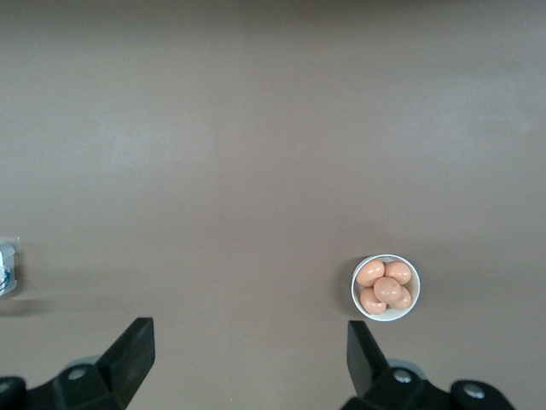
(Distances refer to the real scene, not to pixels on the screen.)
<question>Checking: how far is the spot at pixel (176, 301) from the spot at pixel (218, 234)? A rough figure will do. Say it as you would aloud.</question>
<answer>Fifteen centimetres</answer>
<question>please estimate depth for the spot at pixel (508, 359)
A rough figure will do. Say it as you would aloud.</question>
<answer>Sixty-two centimetres</answer>
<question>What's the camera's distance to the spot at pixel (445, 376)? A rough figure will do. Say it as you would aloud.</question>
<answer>Sixty-three centimetres</answer>
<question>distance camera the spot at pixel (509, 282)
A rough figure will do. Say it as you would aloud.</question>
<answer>Sixty-one centimetres</answer>
